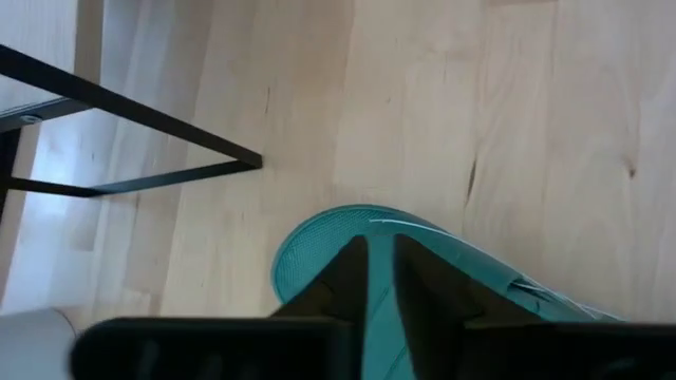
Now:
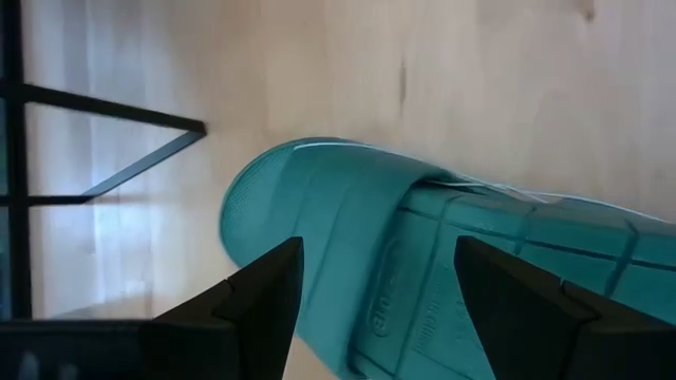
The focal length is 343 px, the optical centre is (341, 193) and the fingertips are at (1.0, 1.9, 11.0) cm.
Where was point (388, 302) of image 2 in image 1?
out of view
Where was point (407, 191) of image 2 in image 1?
[505, 291]
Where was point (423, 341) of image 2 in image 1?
out of view
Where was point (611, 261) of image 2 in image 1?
out of view
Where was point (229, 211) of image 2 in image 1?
[287, 253]
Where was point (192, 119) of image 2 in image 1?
[253, 153]
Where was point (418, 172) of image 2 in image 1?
[510, 277]
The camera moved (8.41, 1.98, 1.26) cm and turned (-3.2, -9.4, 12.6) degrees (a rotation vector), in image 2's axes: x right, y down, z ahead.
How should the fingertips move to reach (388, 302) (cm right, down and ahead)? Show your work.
Match in image 1: out of view, so can't triangulate
Depth by eye: about 14.4 cm
Right of the camera = (x - centre x) * depth / focal length = (388 - 341) * 14.4 / 343 = 2.0 cm
Down from the camera = (y - centre y) * depth / focal length = (302 - 193) * 14.4 / 343 = 4.6 cm
From the fingertips = (right, down, depth) - fingertips = (2.0, 4.6, 14.4) - (1.0, 1.9, 11.0) = (1.0, 2.7, 3.4) cm
Would closing now pinch that exact spot? no
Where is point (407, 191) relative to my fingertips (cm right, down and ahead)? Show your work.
Match in image 1: (505, 291)
Lens distortion: small
Without the rotation = (505, 291) rotated by (3.2, 9.4, -12.6) degrees = (596, 232)
Shift in x = 596 - 407 = 189 px
Pixels from centre = 596 - 341 = 255 px
Depth = (focal length * move right - pixels from centre * move ahead) / shift = (343 * 8.41 - 255 * 1.26) / 189 = (2884.63 - 321.3) / 189 = 2563.33 / 189 = 13.6 cm
Right of the camera = (x - centre x) * depth / focal length = (407 - 341) * 13.6 / 343 = 2.6 cm
Down from the camera = (y - centre y) * depth / focal length = (191 - 193) * 13.6 / 343 = -0.1 cm
From the fingertips = (right, down, depth) - fingertips = (2.6, -0.1, 13.6) - (1.0, 1.9, 11.0) = (1.6, -2.0, 2.6) cm
Would closing now pinch that exact spot? no
